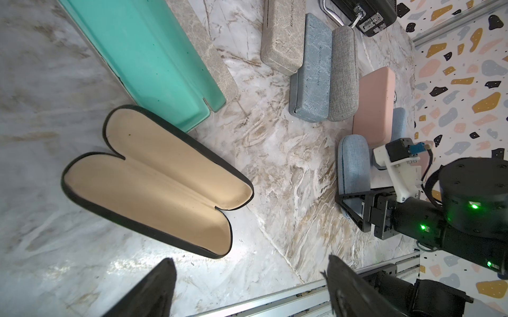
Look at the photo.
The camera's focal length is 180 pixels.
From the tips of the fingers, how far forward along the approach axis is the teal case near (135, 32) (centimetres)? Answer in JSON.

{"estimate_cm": 16.4}

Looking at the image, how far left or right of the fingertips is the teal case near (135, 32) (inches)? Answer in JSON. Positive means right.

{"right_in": -4.8}

